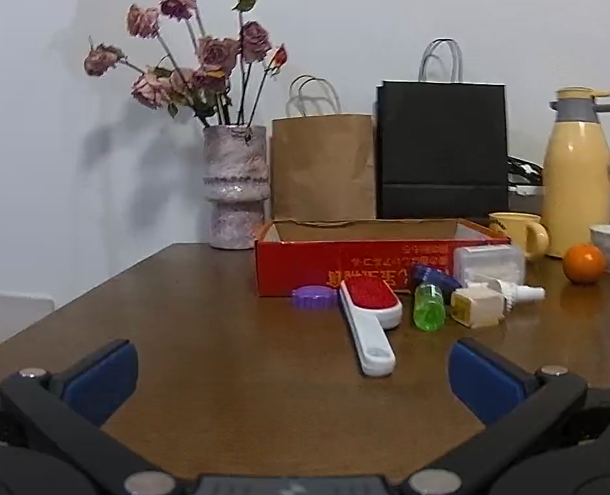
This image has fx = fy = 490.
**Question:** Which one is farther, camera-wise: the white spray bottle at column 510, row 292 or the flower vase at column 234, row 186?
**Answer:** the flower vase

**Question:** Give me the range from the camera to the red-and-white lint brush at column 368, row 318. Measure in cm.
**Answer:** ~45.3 cm

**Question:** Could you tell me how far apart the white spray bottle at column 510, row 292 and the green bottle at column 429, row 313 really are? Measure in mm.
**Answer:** ~103 mm

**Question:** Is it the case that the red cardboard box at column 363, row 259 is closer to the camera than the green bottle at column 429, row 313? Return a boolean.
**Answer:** false

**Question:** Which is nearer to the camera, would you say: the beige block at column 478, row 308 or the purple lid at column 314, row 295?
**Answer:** the beige block

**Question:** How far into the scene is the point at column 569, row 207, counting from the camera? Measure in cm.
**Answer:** ~77.0 cm

